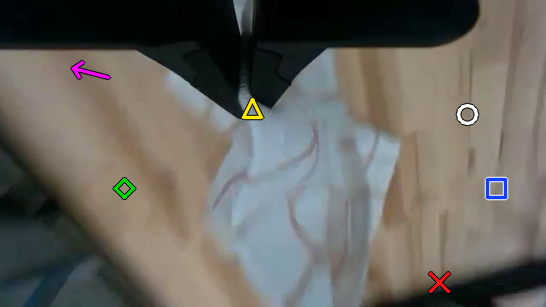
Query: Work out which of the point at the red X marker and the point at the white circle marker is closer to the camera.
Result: The point at the white circle marker
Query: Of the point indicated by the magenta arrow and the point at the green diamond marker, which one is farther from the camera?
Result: The point at the green diamond marker
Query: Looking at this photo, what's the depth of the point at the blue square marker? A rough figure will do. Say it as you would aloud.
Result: Four hundred thirty-four millimetres
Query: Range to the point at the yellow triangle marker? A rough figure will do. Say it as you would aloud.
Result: Ninety-two millimetres
